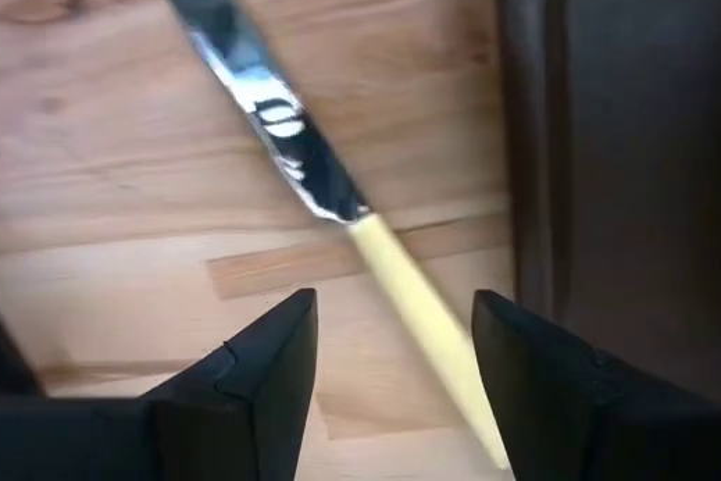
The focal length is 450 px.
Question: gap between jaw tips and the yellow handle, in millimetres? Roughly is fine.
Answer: approximately 47 mm

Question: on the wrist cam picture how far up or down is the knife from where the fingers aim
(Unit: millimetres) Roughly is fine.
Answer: 66 mm up

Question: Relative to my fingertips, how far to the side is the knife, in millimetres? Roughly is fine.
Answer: 47 mm to the left

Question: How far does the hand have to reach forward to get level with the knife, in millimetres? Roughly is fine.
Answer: approximately 34 mm

